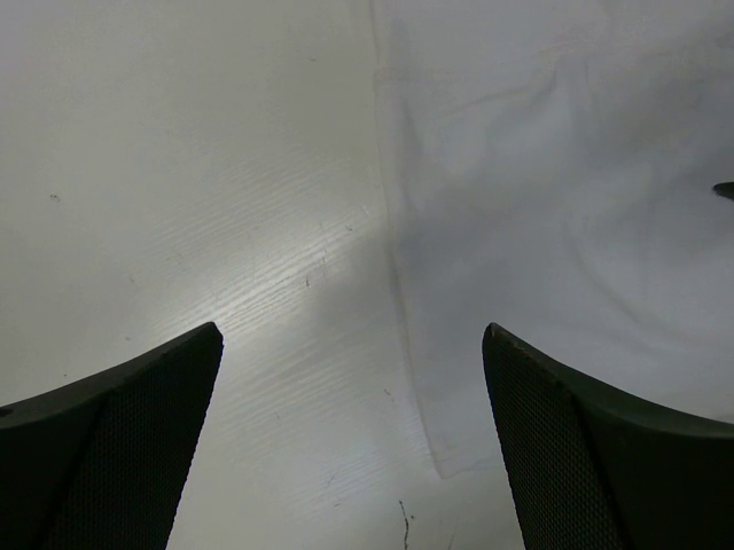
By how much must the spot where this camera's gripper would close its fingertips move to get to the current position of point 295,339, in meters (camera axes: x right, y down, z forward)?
(-0.047, 0.028, 0.184)

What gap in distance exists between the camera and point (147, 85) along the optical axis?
32.2 cm

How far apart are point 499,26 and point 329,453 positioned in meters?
0.339

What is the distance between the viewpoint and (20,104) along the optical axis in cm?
32.1

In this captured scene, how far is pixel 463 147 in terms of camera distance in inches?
12.93

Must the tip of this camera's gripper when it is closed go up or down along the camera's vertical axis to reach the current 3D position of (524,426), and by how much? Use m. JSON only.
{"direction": "down", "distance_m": 0.019}

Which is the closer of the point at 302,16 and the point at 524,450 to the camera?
the point at 524,450

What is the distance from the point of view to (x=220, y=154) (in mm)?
326

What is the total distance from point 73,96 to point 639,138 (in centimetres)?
41.4

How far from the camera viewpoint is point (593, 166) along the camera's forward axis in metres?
0.330

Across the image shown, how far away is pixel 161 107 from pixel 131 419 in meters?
0.295

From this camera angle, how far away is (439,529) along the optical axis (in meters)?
0.344

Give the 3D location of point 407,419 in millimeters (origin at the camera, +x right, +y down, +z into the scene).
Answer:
(31, 106, 338)

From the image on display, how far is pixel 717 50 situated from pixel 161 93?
1.335 feet

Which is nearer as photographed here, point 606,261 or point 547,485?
point 547,485

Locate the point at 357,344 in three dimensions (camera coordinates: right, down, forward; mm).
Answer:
(-7, 48, 335)

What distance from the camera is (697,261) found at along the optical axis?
1.102 ft

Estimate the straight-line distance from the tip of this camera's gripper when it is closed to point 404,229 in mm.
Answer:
192

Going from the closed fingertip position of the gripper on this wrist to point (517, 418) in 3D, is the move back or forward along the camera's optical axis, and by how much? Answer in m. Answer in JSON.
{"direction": "back", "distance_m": 0.037}

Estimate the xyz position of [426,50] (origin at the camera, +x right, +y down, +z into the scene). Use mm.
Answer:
(43, -166, 325)

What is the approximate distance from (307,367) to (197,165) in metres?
0.168

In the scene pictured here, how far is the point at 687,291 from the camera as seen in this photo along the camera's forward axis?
1.106ft

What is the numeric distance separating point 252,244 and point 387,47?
0.173 metres

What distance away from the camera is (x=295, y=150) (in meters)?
0.327
